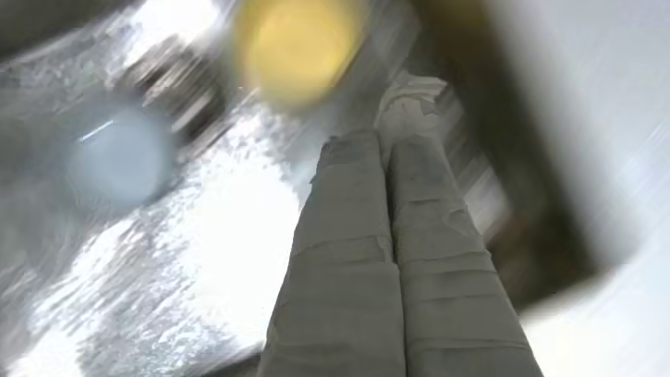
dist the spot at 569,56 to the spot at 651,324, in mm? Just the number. 171
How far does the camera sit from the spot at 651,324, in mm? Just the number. 357
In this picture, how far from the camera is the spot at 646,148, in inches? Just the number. 14.6
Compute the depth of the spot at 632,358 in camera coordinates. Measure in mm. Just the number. 355
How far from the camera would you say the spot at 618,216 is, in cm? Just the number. 36.4
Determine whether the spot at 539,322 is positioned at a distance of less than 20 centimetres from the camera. no
